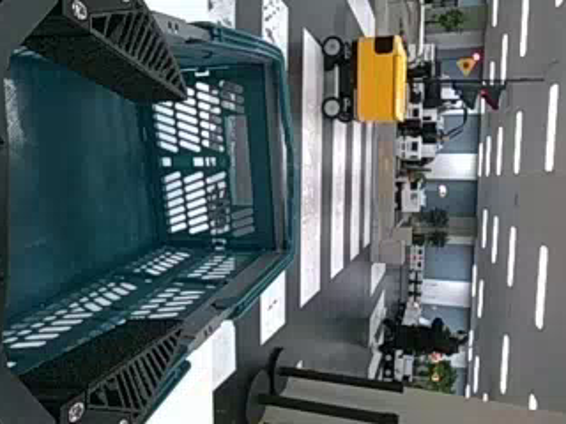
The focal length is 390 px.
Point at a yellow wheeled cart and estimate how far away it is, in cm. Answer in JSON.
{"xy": [382, 80], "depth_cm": 339.6}
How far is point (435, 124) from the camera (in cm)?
928.5
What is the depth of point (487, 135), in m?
12.15
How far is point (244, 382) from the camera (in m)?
2.27
